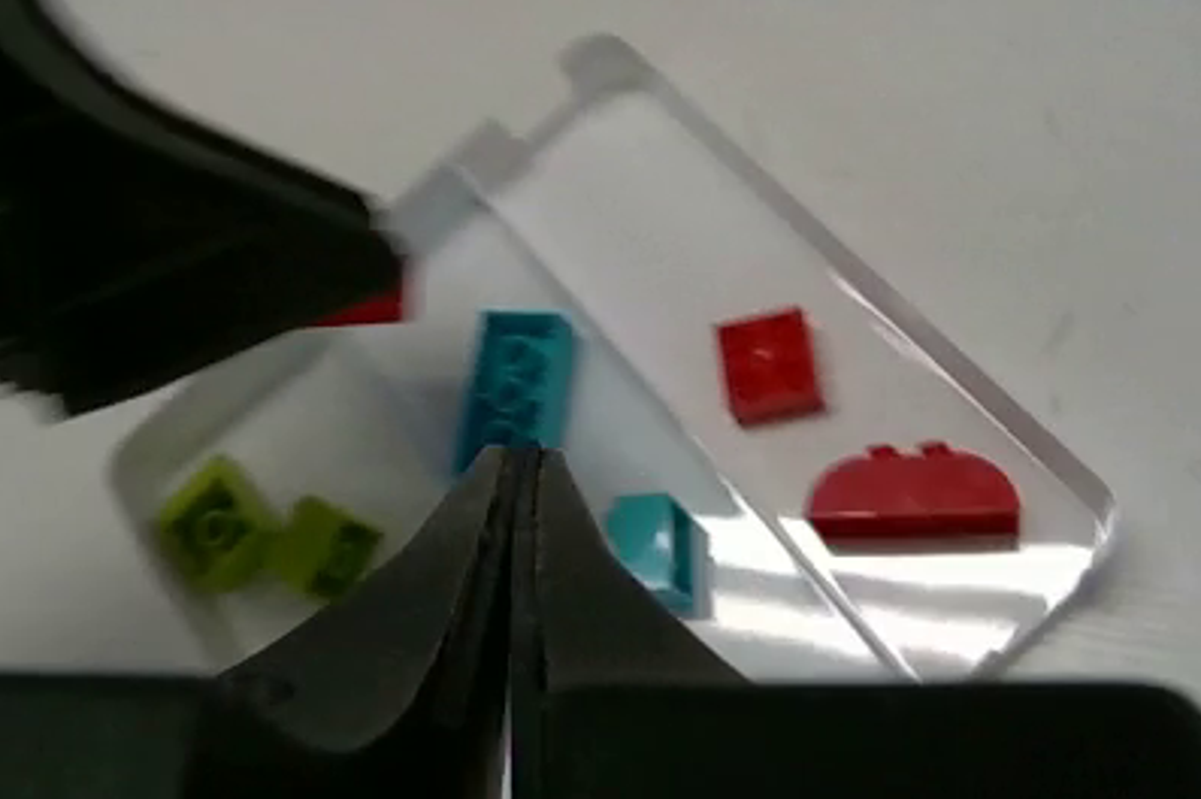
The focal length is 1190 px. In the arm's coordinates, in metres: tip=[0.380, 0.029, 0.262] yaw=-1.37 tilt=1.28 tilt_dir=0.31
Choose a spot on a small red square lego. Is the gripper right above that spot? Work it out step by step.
Small red square lego: at (769, 373)
Where the gripper would land: (825, 680)
Offset right in the image ≈ -0.010 m
Offset up in the image ≈ 0.098 m
Image right, in the arm's axes = (cos(yaw), sin(yaw)) = (cos(-1.37), sin(-1.37)) = (0.199, -0.980)
Image up, in the arm's axes = (-sin(yaw), cos(yaw)) = (0.980, 0.199)
Move = offset right × image right + offset up × image up = -0.010 × (0.199, -0.980) + 0.098 × (0.980, 0.199) = (0.094, 0.029) m
New position = tip + move = (0.380, 0.029) + (0.094, 0.029) = (0.474, 0.058) m
Distance to move = √(0.094² + 0.029²) = 0.098 m
Lined up (within 0.02 m)? 0.098 ≥ 0.02, so no
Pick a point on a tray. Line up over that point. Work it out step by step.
Tray: at (621, 219)
Where the gripper would land: (825, 680)
Offset right in the image ≈ -0.066 m
Offset up in the image ≈ 0.174 m
Image right, in the arm's axes = (cos(yaw), sin(yaw)) = (cos(-1.37), sin(-1.37)) = (0.199, -0.980)
Image up, in the arm's axes = (-sin(yaw), cos(yaw)) = (0.980, 0.199)
Move = offset right × image right + offset up × image up = -0.066 × (0.199, -0.980) + 0.174 × (0.980, 0.199) = (0.157, 0.099) m
New position = tip + move = (0.380, 0.029) + (0.157, 0.099) = (0.537, 0.128) m
Distance to move = √(0.157² + 0.099²) = 0.186 m
Lined up before the move (within 0.02 m)? 0.186 ≥ 0.02, so no
